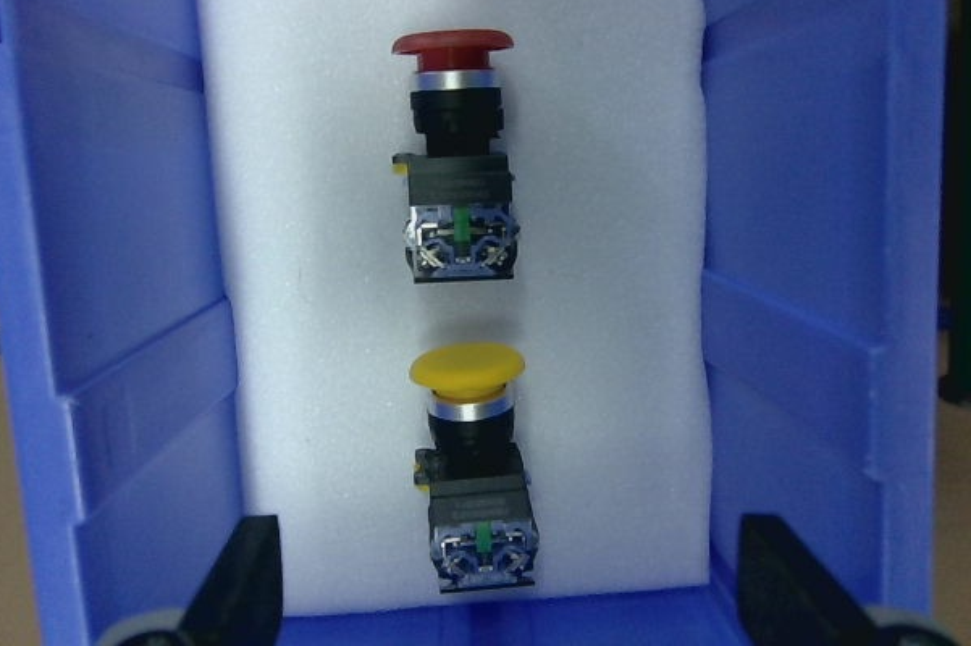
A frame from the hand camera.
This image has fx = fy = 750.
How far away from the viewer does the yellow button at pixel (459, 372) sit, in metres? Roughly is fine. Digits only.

0.25

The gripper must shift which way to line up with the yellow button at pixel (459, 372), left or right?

left

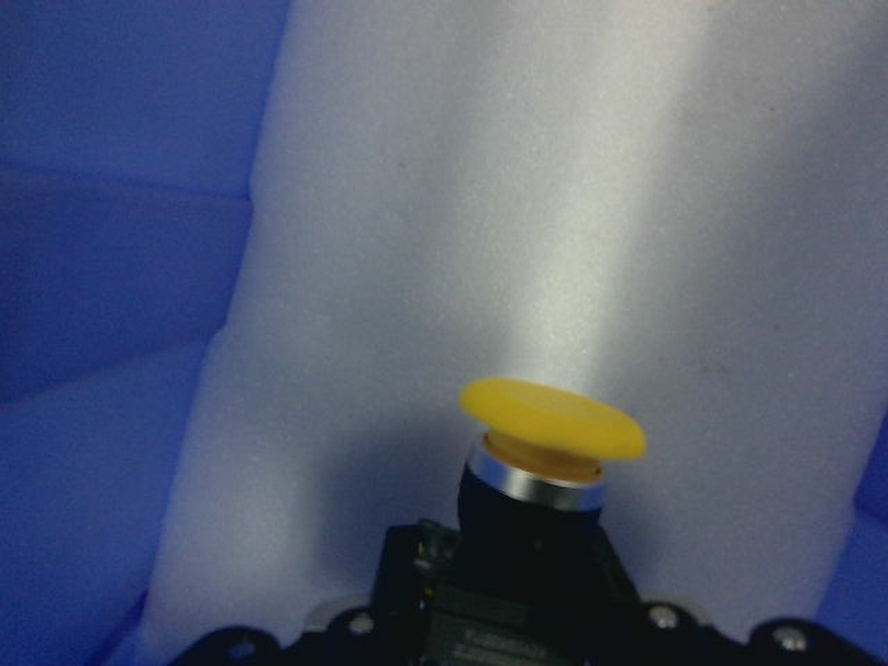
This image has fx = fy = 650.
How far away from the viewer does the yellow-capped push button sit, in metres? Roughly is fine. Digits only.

0.15

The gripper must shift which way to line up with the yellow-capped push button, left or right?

right

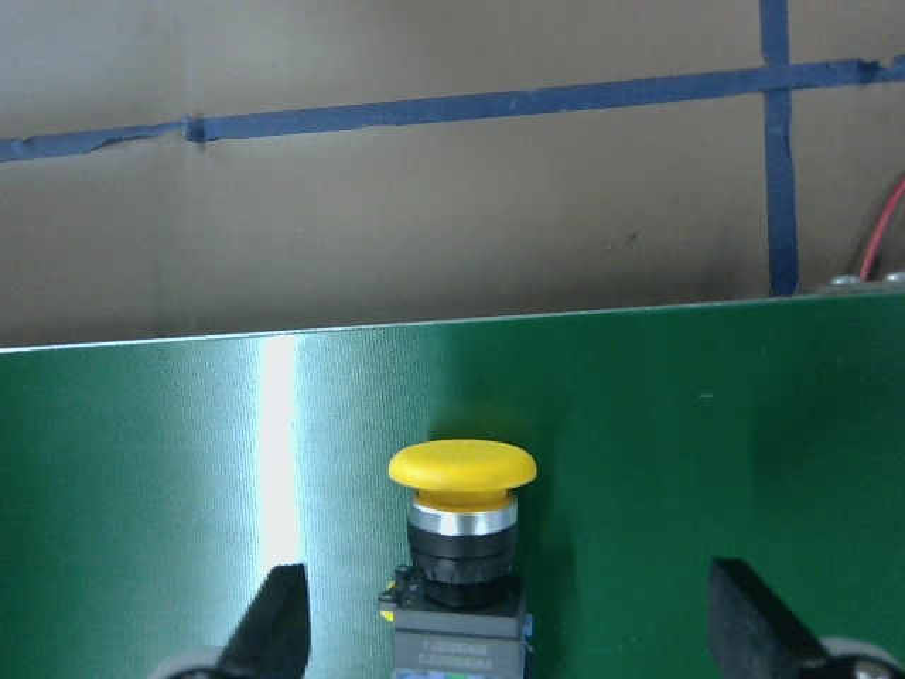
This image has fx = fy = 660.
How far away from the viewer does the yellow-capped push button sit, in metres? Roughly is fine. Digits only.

0.18

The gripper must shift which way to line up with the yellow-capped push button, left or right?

left

